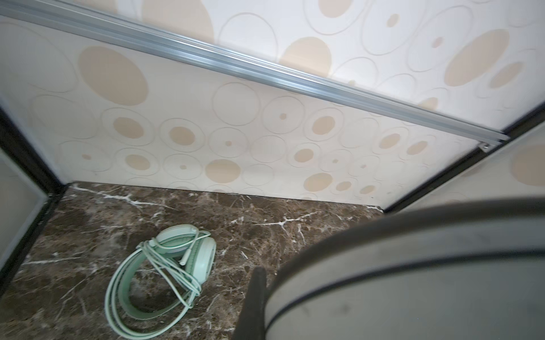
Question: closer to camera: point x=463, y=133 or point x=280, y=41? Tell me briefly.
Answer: Of point x=463, y=133 and point x=280, y=41, the shallower in depth is point x=280, y=41.

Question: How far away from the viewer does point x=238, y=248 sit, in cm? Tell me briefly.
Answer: The distance between the lens and point x=238, y=248 is 55.7 centimetres.

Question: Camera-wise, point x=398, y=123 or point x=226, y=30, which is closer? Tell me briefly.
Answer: Out of point x=398, y=123 and point x=226, y=30, closest to the camera is point x=226, y=30.

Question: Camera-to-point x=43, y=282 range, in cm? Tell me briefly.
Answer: In this image, the depth of point x=43, y=282 is roughly 39.4 centimetres.

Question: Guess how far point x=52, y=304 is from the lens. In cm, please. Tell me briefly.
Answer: Point x=52, y=304 sits 38.0 centimetres from the camera.

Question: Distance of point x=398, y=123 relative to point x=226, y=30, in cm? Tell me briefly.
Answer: The vector from point x=226, y=30 to point x=398, y=123 has a length of 46.6 centimetres.

